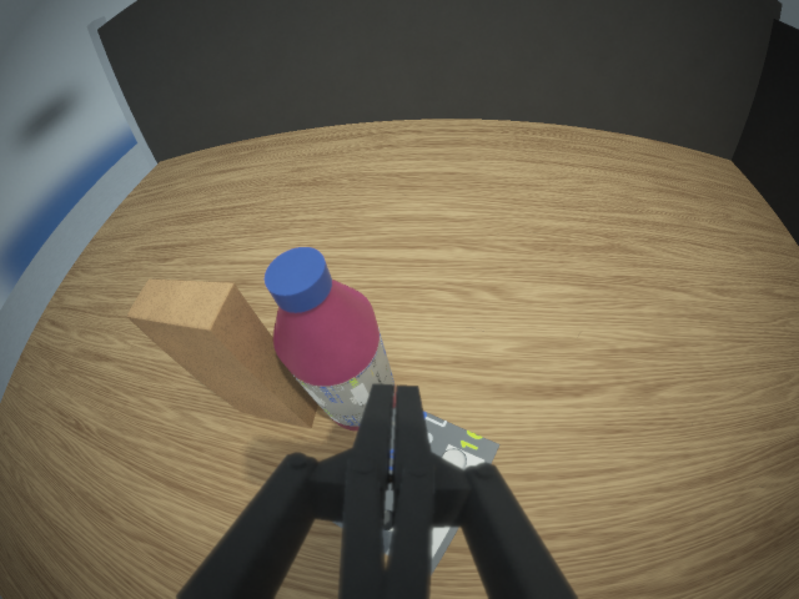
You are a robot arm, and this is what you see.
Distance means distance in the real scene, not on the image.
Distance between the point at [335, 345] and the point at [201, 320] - 67 mm
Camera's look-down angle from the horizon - 52°
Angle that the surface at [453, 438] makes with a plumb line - 90°
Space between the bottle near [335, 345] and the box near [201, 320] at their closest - 4 mm
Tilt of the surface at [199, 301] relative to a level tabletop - 0°
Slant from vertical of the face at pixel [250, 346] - 0°
